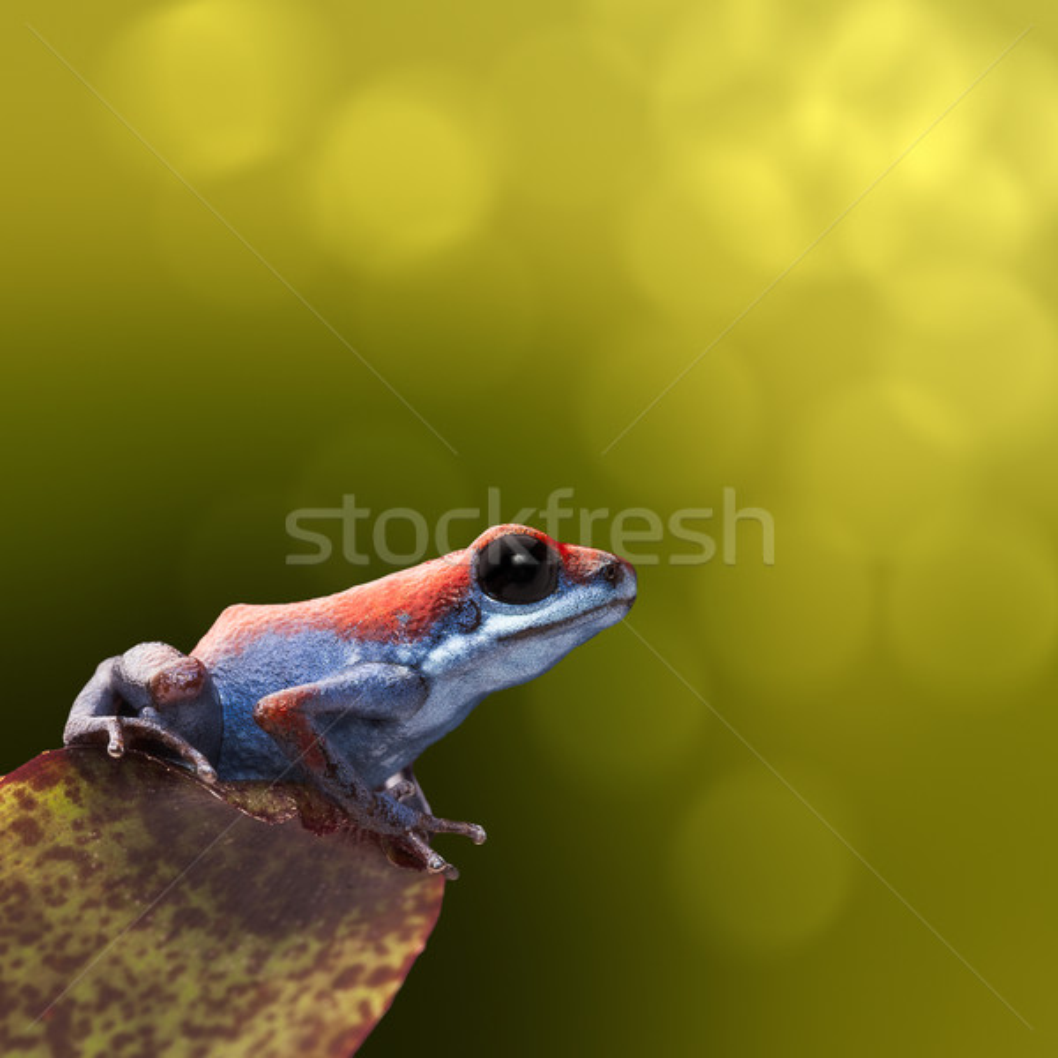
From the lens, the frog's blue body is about 59 millimetres away.
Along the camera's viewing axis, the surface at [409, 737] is 62 millimetres out.
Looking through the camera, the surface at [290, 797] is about 57 millimetres away.
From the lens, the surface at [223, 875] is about 53 millimetres away.
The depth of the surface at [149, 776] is 56 millimetres.
